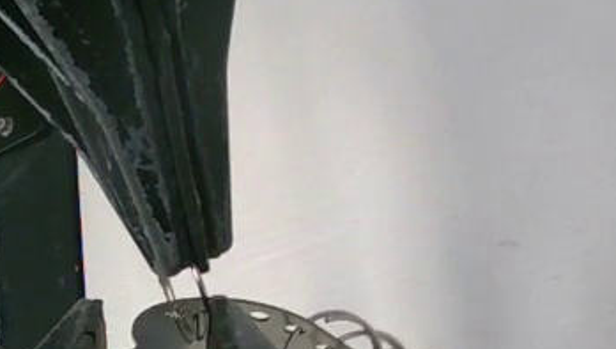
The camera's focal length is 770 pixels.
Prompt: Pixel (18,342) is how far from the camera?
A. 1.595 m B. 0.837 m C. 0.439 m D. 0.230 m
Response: C.

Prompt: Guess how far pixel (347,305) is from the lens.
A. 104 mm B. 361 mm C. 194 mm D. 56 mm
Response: B.

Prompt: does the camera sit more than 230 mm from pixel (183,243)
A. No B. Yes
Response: A.

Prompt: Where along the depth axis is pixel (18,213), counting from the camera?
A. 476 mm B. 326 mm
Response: A.

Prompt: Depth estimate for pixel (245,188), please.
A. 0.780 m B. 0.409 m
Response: B.

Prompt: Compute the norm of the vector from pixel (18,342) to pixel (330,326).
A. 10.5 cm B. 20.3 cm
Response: B.

